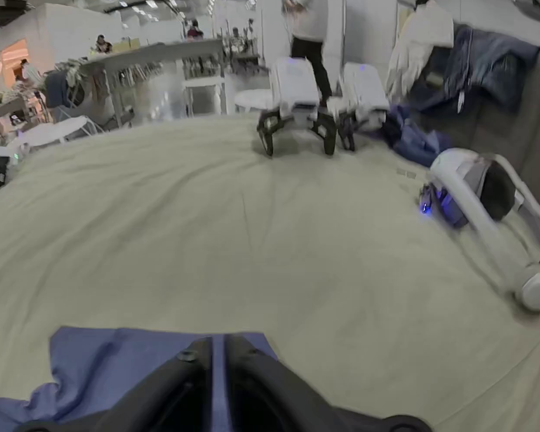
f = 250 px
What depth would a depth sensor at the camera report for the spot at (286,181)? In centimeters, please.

38.4

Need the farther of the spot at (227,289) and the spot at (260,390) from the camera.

spot at (227,289)

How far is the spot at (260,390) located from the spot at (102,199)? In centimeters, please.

38.1

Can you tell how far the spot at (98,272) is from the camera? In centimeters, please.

22.2

